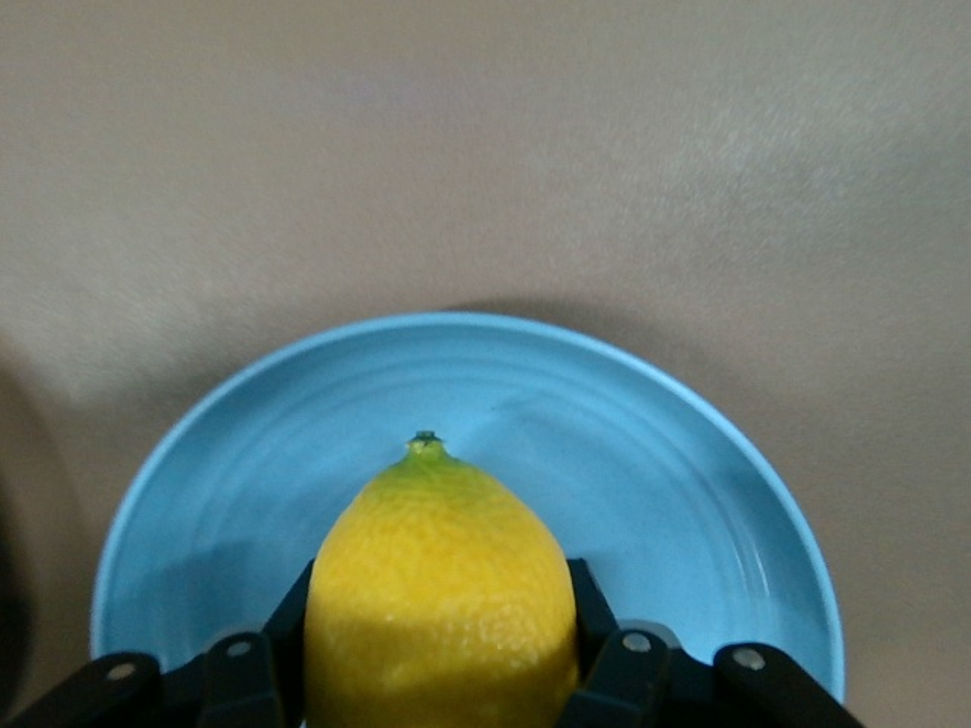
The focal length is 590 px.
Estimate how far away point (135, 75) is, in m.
0.164
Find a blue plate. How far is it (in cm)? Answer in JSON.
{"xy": [648, 489], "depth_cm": 16.1}
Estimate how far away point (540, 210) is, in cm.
16.2
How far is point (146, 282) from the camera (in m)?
0.173
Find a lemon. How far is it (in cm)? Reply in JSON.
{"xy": [440, 625], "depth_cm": 10.5}
